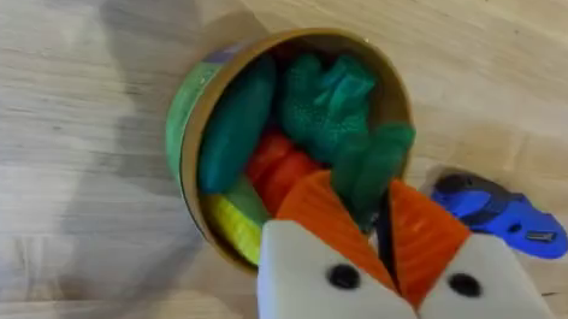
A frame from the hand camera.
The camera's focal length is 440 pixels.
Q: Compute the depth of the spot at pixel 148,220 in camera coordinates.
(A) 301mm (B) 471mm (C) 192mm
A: (A)
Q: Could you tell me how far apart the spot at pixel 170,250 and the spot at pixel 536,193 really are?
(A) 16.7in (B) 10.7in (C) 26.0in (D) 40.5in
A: (A)
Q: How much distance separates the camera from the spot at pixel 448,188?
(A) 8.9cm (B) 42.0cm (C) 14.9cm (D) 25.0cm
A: (B)
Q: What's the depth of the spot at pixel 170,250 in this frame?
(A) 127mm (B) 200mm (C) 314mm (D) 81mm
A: (C)
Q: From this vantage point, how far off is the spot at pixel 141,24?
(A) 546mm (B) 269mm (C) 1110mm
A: (B)
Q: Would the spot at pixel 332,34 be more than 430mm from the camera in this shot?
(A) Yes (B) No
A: (B)
